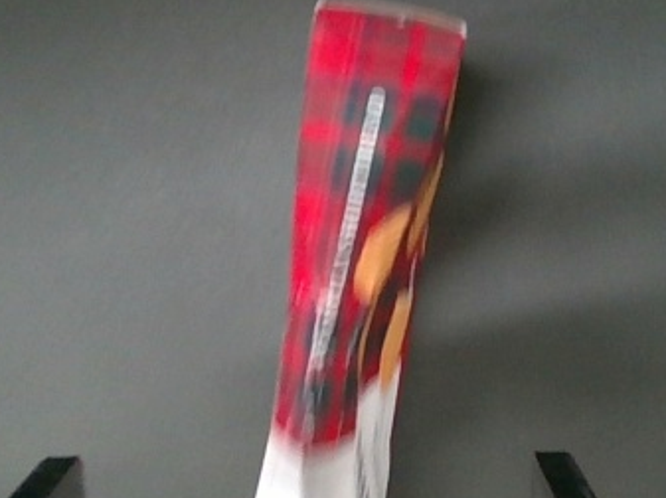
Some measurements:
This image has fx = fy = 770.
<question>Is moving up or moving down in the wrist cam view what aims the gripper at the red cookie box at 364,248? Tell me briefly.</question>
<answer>Shift up, then it points at the red cookie box at 364,248.</answer>
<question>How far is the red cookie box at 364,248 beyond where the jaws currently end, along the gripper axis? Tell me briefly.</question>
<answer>Looks like 4.6 cm.</answer>
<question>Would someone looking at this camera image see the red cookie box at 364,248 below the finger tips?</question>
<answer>No.</answer>
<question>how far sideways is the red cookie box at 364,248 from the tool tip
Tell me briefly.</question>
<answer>Estimate: 1.4 cm to the right.</answer>
